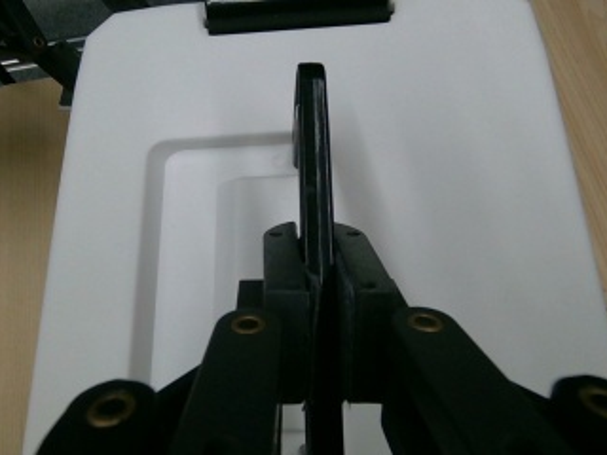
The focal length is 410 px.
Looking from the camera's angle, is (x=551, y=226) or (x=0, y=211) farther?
(x=0, y=211)

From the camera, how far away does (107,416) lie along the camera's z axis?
0.05 m

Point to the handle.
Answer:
[312, 162]

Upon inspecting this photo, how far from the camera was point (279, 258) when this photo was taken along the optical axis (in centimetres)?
8.9

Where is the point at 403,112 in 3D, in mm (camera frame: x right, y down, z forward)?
(34, -40, 144)

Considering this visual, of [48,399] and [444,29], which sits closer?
[48,399]

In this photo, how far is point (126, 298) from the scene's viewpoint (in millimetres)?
135

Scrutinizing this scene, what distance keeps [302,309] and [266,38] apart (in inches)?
4.93

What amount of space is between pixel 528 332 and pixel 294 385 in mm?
68

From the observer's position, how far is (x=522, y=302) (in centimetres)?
11.2

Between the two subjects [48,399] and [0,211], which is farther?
[0,211]

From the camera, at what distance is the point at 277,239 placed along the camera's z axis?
99mm

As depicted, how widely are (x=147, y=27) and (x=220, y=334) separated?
0.15 m

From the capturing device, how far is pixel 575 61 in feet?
1.27

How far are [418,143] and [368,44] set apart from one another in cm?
4.8

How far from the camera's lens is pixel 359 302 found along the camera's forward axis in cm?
7.3

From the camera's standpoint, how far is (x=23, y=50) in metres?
0.20

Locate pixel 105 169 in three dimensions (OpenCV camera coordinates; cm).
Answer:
(-7.2, -2.1, 14.5)
